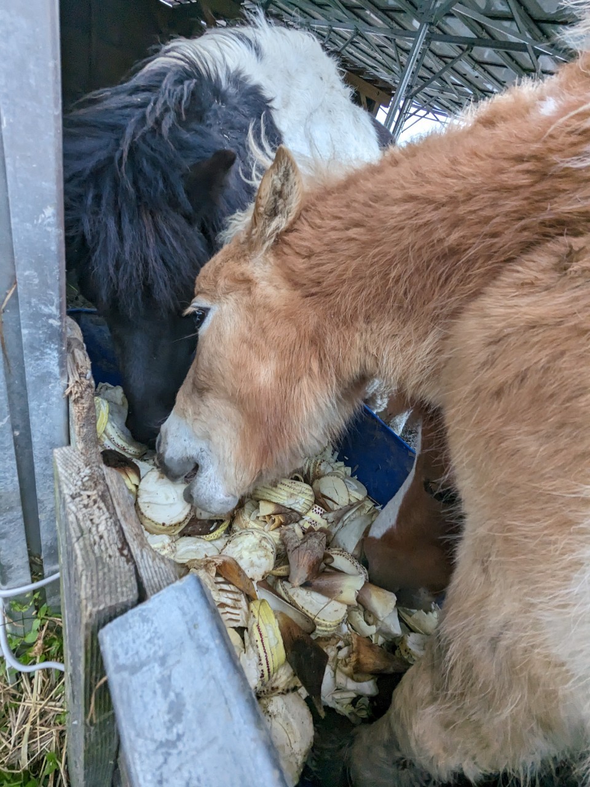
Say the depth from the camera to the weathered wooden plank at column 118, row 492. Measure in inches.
24.3 inches.
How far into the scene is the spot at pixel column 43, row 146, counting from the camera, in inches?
22.1 inches.
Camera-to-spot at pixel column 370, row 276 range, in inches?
27.7 inches.
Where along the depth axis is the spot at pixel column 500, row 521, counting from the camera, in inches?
23.0 inches.
